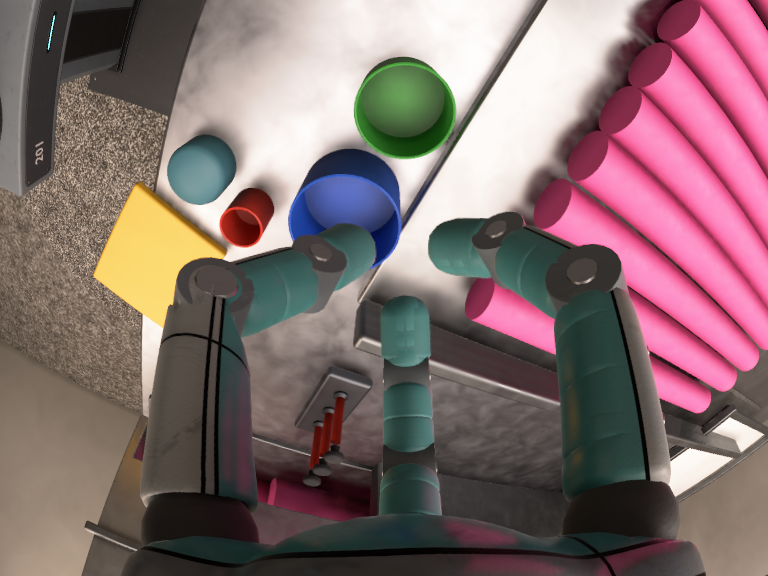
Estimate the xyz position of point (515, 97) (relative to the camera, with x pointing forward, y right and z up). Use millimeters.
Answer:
(395, 150, 218)

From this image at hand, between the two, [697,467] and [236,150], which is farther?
[697,467]

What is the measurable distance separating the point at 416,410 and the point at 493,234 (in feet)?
0.211

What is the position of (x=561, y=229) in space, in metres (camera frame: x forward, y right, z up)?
(0.426, 0.208, 0.069)

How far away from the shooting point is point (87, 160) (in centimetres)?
123.9

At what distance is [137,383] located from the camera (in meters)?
2.136

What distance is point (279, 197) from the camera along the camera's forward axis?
514 mm

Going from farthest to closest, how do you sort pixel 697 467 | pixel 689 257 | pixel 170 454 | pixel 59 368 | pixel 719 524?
1. pixel 59 368
2. pixel 719 524
3. pixel 697 467
4. pixel 689 257
5. pixel 170 454

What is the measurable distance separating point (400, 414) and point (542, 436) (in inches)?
36.29

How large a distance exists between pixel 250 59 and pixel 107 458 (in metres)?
2.721

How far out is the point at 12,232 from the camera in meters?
1.433

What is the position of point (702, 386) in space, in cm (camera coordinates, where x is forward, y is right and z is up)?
(68.7, 74.5, -23.0)

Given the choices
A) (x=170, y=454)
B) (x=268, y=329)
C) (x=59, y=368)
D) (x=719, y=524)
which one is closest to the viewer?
(x=170, y=454)

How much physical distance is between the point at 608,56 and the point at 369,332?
461mm

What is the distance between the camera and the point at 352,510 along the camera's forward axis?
37.12 inches

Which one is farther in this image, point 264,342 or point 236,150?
point 264,342

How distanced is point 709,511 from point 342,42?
2.745 m

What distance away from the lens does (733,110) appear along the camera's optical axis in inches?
12.49

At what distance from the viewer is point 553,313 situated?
85mm

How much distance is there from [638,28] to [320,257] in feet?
1.601

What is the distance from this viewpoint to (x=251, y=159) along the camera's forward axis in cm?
48.0

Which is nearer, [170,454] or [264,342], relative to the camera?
[170,454]

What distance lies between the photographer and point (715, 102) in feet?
1.034
